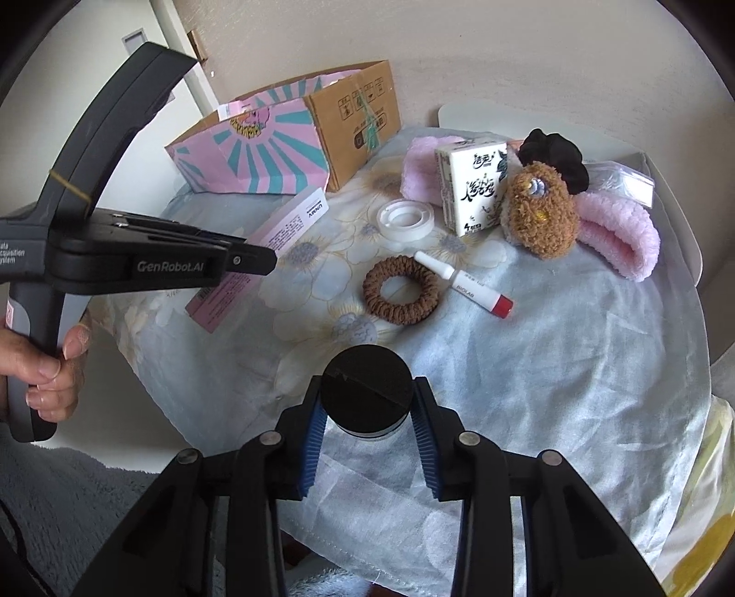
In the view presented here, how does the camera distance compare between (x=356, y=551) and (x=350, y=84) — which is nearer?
(x=356, y=551)

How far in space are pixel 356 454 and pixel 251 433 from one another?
0.204ft

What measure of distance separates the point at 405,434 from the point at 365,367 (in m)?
0.045

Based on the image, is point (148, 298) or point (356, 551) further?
point (148, 298)

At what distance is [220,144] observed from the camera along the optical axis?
0.245 m

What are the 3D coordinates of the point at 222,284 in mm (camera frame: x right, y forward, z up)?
(-91, 161, 18)

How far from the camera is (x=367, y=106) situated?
0.233 metres

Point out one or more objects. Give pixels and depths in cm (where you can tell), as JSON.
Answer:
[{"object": "pink fluffy band", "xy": [615, 238]}, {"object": "brown plush", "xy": [540, 216], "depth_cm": 13.4}, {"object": "black lid", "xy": [365, 390], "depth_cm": 9.9}, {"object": "tissue pack", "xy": [470, 183], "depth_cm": 15.3}, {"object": "flowered cloth", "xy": [574, 366], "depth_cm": 11.6}, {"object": "black scrunchie", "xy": [554, 149], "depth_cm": 15.0}]

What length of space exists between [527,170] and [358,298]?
0.142m

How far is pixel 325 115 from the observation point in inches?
7.45

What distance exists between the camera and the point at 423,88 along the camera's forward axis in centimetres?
26.1

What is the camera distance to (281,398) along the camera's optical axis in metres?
0.146

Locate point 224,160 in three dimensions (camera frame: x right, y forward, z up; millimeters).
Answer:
(-169, 269, 180)

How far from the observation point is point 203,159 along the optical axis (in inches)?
11.04

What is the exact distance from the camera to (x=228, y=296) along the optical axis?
0.168 m

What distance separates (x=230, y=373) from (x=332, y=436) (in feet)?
0.268

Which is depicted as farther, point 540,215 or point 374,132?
point 374,132

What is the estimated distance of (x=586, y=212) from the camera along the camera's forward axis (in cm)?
13.5
